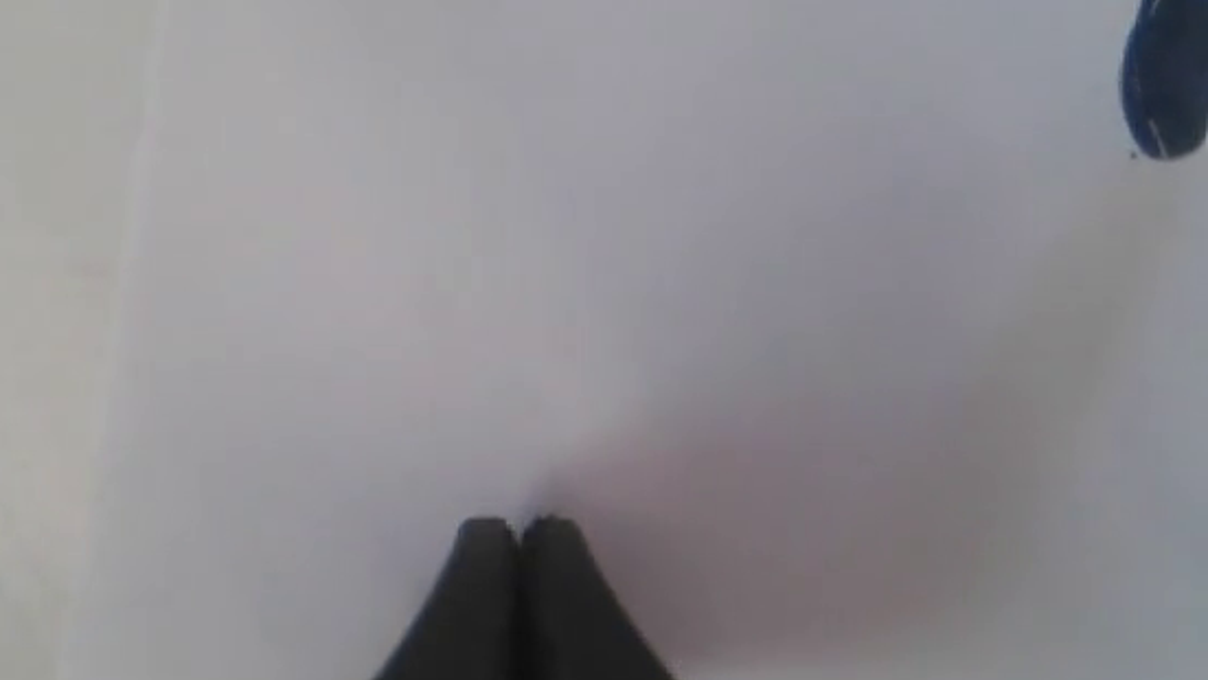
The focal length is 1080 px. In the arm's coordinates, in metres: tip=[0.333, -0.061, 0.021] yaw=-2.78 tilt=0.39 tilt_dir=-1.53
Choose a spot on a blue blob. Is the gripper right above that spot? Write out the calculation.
Blue blob: at (1165, 55)
Spot straight below the gripper: (509, 585)
Error right in the picture ≈ 0.082 m
Error up in the picture ≈ 0.064 m
Picture right, in the arm's axes = (cos(yaw), sin(yaw)) = (cos(-2.78), sin(-2.78)) = (-0.935, -0.354)
Picture up, in the arm's axes = (-sin(yaw), cos(yaw)) = (0.354, -0.935)
Move = error right × picture right + error up × picture up = 0.082 × (-0.935, -0.354) + 0.064 × (0.354, -0.935) = (-0.054, -0.089) m
Target = tip + move = (0.333, -0.061) + (-0.054, -0.089) = (0.279, -0.150) m
Length of the move = √((-0.054)² + (-0.089)²) = 0.104 m
Lined up (within 0.02 m)? 0.104 ≥ 0.02, so no
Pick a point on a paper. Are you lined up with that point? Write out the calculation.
Paper: at (573, 165)
Spot straight below the gripper: (509, 585)
Error right in the picture ≈ 0.007 m
Error up in the picture ≈ 0.049 m
Picture right, in the arm's axes = (cos(yaw), sin(yaw)) = (cos(-2.78), sin(-2.78)) = (-0.935, -0.354)
Picture up, in the arm's axes = (-sin(yaw), cos(yaw)) = (0.354, -0.935)
Move = error right × picture right + error up × picture up = 0.007 × (-0.935, -0.354) + 0.049 × (0.354, -0.935) = (0.011, -0.048) m
Target = tip + move = (0.333, -0.061) + (0.011, -0.048) = (0.344, -0.109) m
Length of the move = √(0.011² + (-0.048)²) = 0.049 m
Lined up (within 0.02 m)? 0.049 ≥ 0.02, so no
